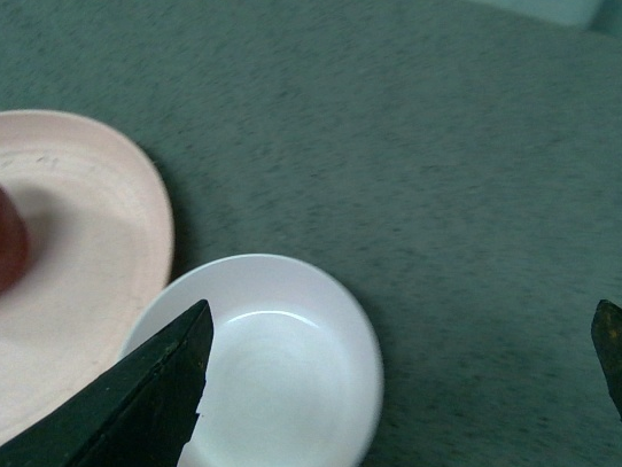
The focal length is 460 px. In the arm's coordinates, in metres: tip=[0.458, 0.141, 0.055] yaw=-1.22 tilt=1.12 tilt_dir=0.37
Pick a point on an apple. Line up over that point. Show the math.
Apple: at (7, 230)
Going straight down, the gripper lands at: (380, 415)
Error right in the image ≈ -0.201 m
Error up in the image ≈ 0.090 m
Image right, in the arm's axes = (cos(yaw), sin(yaw)) = (cos(-1.22), sin(-1.22)) = (0.344, -0.939)
Image up, in the arm's axes = (-sin(yaw), cos(yaw)) = (0.939, 0.344)
Move = error right × image right + error up × image up = -0.201 × (0.344, -0.939) + 0.090 × (0.939, 0.344) = (0.015, 0.220) m
Target = tip + move = (0.458, 0.141) + (0.015, 0.220) = (0.473, 0.361) m
Distance to move = √(0.015² + 0.220²) = 0.221 m
Already lined up (within 0.02 m)? 0.221 ≥ 0.02, so no
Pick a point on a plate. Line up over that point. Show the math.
Plate: at (88, 195)
Going straight down, the gripper lands at: (380, 415)
Error right in the image ≈ -0.192 m
Error up in the image ≈ 0.139 m
Image right, in the arm's axes = (cos(yaw), sin(yaw)) = (cos(-1.22), sin(-1.22)) = (0.344, -0.939)
Image up, in the arm's axes = (-sin(yaw), cos(yaw)) = (0.939, 0.344)
Move = error right × image right + error up × image up = -0.192 × (0.344, -0.939) + 0.139 × (0.939, 0.344) = (0.064, 0.228) m
Target = tip + move = (0.458, 0.141) + (0.064, 0.228) = (0.522, 0.369) m
Distance to move = √(0.064² + 0.228²) = 0.237 m
Already lined up (within 0.02 m)? 0.237 ≥ 0.02, so no
